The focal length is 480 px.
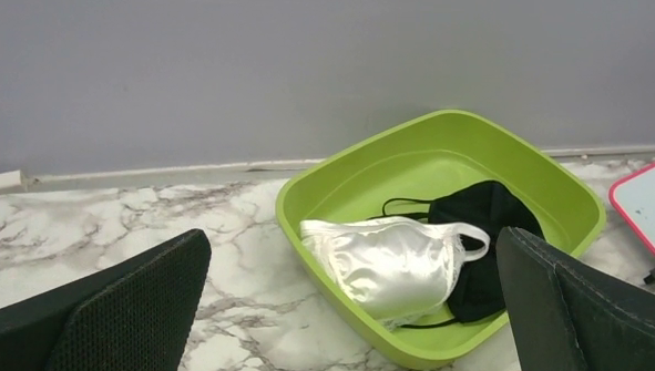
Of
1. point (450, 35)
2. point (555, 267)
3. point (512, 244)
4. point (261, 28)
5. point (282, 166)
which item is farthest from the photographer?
point (282, 166)

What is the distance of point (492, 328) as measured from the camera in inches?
16.96

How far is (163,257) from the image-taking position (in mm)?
120

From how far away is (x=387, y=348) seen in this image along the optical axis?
1.442ft

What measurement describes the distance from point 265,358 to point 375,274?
0.459ft

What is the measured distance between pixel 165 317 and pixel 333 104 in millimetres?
555

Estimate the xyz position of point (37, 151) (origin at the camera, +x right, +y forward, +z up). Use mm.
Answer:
(-367, 645, 44)

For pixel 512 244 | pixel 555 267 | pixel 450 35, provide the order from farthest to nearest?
pixel 450 35 → pixel 512 244 → pixel 555 267

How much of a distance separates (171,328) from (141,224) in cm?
51.8

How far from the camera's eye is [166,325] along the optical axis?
122 mm

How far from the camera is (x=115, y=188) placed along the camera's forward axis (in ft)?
2.132

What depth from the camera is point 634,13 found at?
0.612 meters

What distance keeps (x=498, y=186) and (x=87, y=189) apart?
0.528 m

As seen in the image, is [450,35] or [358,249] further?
[450,35]

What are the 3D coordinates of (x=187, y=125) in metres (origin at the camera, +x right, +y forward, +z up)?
(-0.181, 0.647, 0.078)

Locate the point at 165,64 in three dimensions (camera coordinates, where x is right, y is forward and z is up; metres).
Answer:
(-0.189, 0.583, 0.142)

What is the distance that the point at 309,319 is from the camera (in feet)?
1.716

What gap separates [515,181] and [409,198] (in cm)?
15.6

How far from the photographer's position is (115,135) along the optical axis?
64.4cm

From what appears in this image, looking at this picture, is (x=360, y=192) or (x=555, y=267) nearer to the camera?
(x=555, y=267)

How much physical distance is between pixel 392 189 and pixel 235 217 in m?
0.210

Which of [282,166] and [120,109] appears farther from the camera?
[282,166]

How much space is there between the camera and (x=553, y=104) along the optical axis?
2.322 feet
